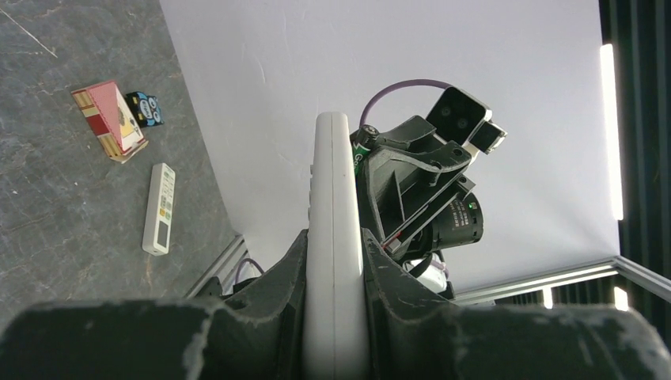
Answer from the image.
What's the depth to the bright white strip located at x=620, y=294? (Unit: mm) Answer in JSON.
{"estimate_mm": 2584}

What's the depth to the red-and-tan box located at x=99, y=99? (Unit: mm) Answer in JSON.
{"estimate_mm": 434}

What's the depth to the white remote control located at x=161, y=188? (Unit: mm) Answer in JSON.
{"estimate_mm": 531}

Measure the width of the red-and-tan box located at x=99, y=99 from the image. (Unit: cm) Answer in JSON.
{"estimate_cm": 6.1}

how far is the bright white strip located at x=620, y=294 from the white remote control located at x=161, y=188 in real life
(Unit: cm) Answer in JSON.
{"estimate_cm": 327.1}

